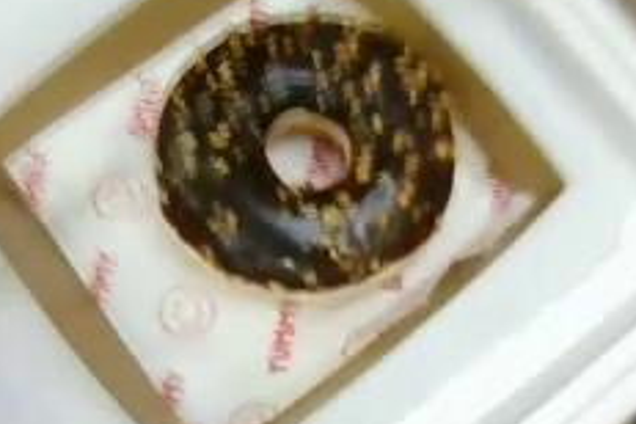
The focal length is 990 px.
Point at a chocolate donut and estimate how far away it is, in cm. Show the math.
Location: (326, 75)
Endpoints: (158, 155), (452, 155)
Size in pixels = 452 - 158 = 294 px
Actual size ≈ 8.8 cm
Distance = focal length × actual size / size in pixels = 990 × 8.8 / 294 = 29.6 cm
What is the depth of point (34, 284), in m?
0.30
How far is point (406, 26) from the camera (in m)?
0.31
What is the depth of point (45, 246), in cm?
31.7
